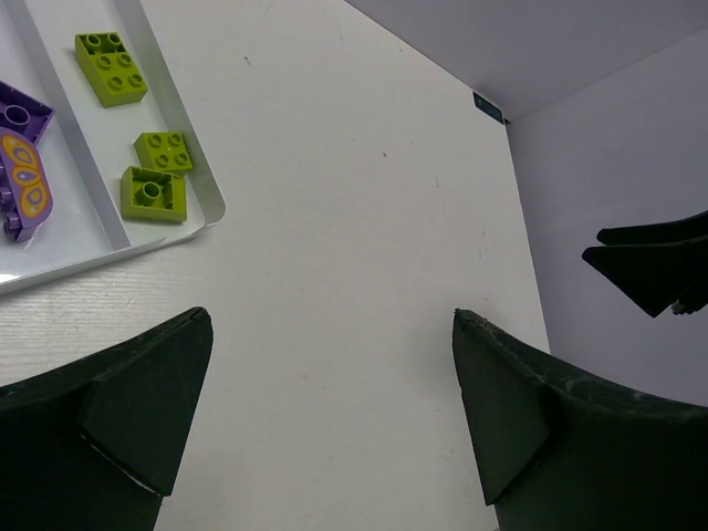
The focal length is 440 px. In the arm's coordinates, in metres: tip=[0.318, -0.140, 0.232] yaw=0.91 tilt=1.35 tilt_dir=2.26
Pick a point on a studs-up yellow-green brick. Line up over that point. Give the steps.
Studs-up yellow-green brick: pixel (112, 72)
Spot straight below the gripper: (119, 379)
Offset right in the image ≈ -0.056 m
Offset up in the image ≈ 0.216 m
Image right, in the arm's axes = (cos(yaw), sin(yaw)) = (cos(0.91), sin(0.91)) = (0.614, 0.790)
Image up, in the arm's axes = (-sin(yaw), cos(yaw)) = (-0.790, 0.614)
Move = offset right × image right + offset up × image up = -0.056 × (0.614, 0.790) + 0.216 × (-0.790, 0.614) = (-0.205, 0.088) m
New position = tip + move = (0.318, -0.140) + (-0.205, 0.088) = (0.113, -0.052) m
Length of the move = √((-0.205)² + 0.088²) = 0.223 m
Already lined up (within 0.02 m)? 0.223 ≥ 0.02, so no
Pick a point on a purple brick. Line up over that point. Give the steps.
Purple brick: pixel (25, 115)
Spot straight below the gripper: (119, 379)
Offset right in the image ≈ -0.095 m
Offset up in the image ≈ 0.154 m
Image right, in the arm's axes = (cos(yaw), sin(yaw)) = (cos(0.91), sin(0.91)) = (0.614, 0.790)
Image up, in the arm's axes = (-sin(yaw), cos(yaw)) = (-0.790, 0.614)
Move = offset right × image right + offset up × image up = -0.095 × (0.614, 0.790) + 0.154 × (-0.790, 0.614) = (-0.180, 0.020) m
New position = tip + move = (0.318, -0.140) + (-0.180, 0.020) = (0.138, -0.120) m
Length of the move = √((-0.180)² + 0.020²) = 0.181 m
Already lined up (within 0.02 m)? 0.181 ≥ 0.02, so no
